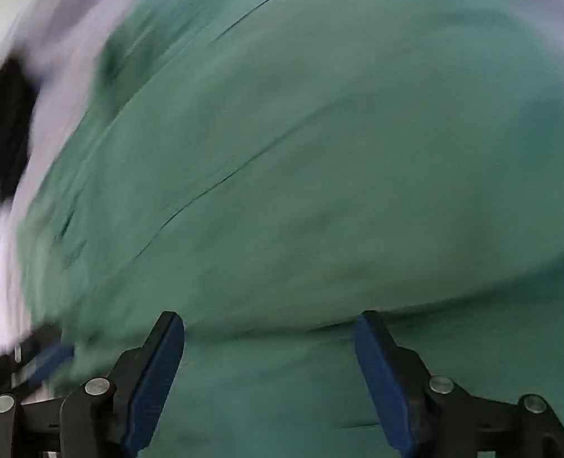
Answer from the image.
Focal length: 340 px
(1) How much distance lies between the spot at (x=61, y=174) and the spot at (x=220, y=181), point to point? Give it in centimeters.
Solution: 25.6 centimeters
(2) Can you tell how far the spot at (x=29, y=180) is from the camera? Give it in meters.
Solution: 0.427 meters
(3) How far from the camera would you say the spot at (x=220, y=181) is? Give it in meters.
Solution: 0.186 meters
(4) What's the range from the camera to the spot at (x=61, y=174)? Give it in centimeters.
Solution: 32.6 centimeters
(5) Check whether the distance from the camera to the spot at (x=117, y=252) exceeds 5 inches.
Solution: yes
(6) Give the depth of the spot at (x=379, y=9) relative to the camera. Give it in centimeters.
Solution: 15.0 centimeters
